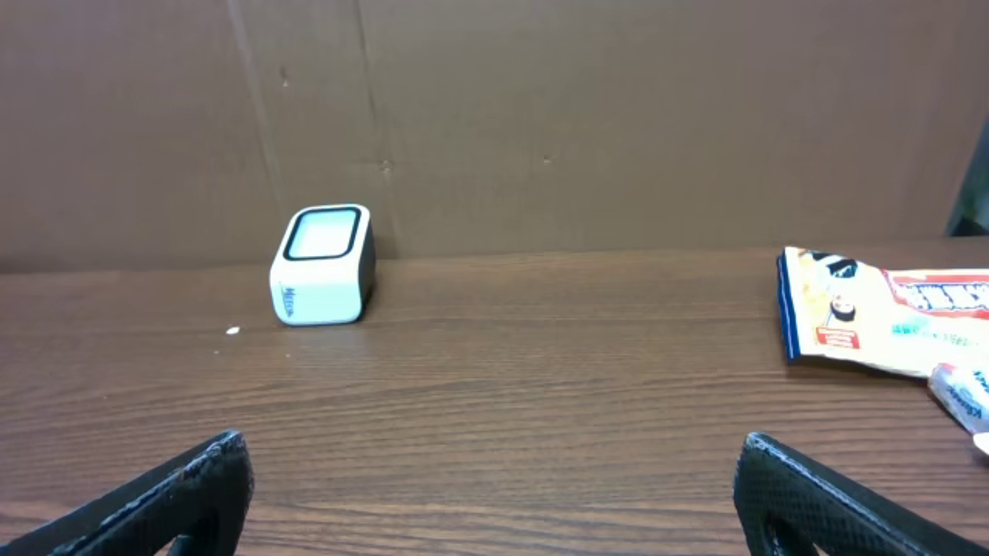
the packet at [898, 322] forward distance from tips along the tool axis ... 25.7 cm
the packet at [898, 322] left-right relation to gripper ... right
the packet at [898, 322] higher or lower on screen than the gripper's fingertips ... higher
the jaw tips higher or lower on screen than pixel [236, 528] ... higher
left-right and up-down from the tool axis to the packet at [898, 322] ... right by 30.7 cm, then down by 11.6 cm
